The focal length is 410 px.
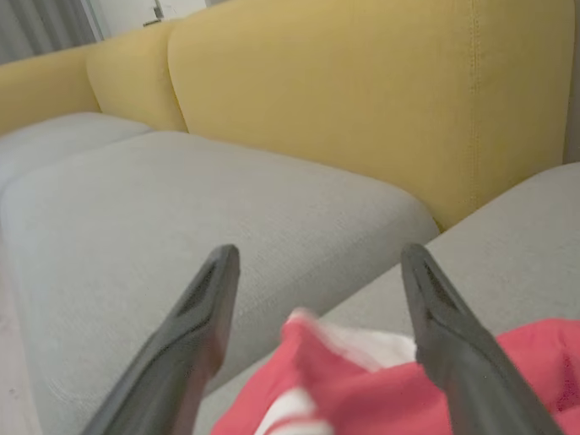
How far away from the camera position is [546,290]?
0.313 meters

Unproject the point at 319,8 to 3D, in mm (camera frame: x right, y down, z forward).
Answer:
(54, -374, 741)

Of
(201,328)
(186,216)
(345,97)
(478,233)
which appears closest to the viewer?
(201,328)

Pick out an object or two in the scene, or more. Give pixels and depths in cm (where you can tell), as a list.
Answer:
- red cloth (371, 421)
- yellow backrest (371, 66): 67.0 cm

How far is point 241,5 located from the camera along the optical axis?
1.005 metres

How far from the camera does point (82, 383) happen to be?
41.8cm

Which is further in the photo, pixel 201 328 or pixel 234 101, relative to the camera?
pixel 234 101

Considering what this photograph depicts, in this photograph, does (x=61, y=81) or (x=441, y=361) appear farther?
(x=61, y=81)

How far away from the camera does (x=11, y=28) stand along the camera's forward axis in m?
2.874

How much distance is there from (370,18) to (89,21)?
9.944ft

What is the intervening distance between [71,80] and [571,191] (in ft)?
8.227

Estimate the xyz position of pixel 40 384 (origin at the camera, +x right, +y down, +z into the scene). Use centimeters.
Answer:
(-26.6, 17.9, 44.8)

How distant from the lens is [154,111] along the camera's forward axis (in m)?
1.635

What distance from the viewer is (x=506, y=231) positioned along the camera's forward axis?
0.414 m

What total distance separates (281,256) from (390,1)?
0.416 m

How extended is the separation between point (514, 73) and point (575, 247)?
322 millimetres

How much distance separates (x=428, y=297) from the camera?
85 millimetres

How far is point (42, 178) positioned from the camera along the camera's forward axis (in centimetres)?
109.4
